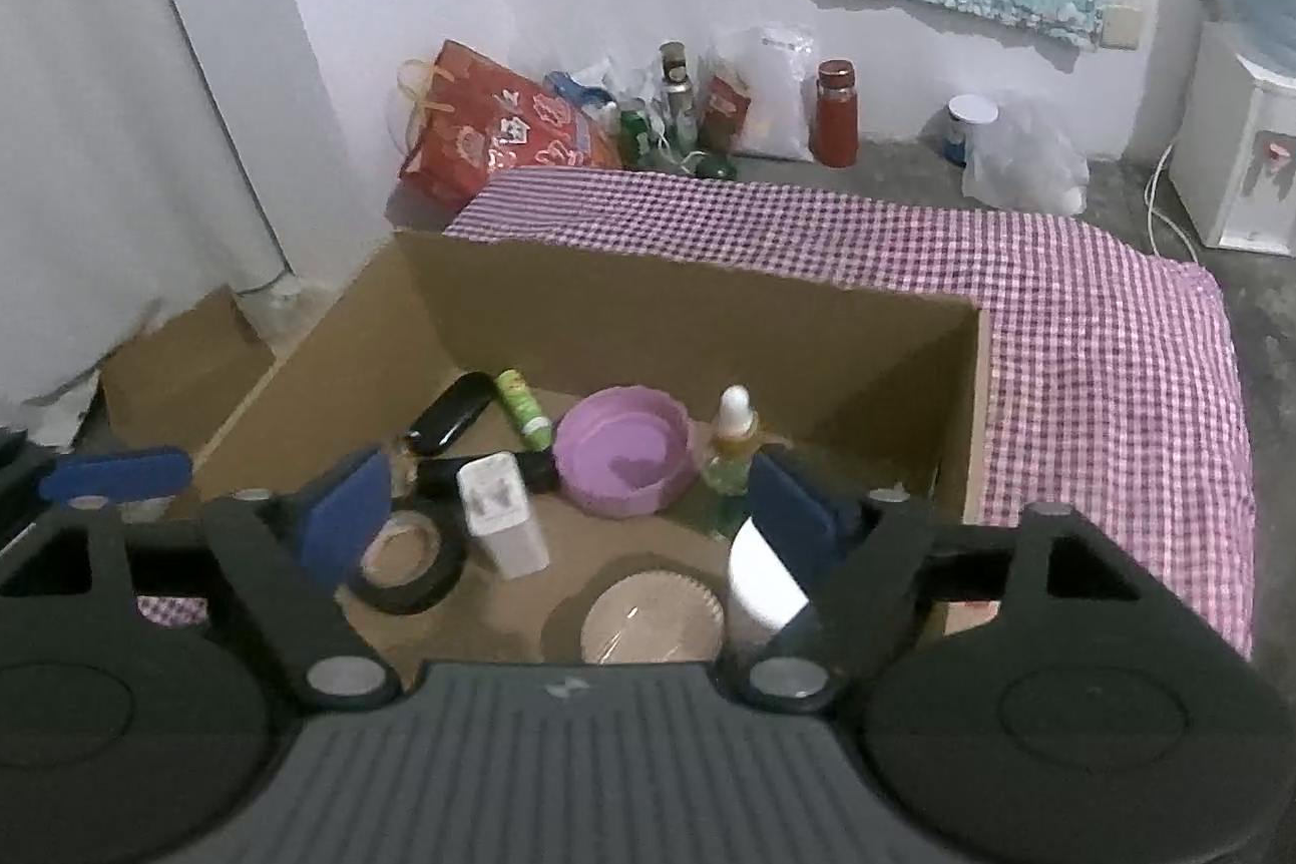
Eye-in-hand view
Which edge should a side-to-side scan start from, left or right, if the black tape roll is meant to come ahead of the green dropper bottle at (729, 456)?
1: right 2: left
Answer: 2
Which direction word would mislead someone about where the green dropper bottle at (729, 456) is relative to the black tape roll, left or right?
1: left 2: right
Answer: 1
